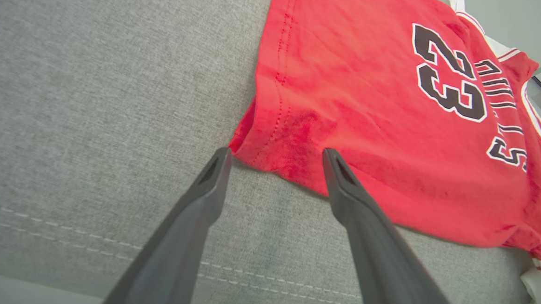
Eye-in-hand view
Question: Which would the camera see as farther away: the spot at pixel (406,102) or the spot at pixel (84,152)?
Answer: the spot at pixel (406,102)

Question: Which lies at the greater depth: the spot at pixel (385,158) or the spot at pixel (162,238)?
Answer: the spot at pixel (385,158)

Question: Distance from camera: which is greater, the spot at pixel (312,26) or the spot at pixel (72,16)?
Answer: the spot at pixel (312,26)

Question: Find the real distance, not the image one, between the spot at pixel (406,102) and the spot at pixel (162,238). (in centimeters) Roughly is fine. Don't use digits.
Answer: nineteen centimetres

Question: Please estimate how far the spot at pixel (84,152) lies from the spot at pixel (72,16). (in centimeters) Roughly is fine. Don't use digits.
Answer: seven centimetres

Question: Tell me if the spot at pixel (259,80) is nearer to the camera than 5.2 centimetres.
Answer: no

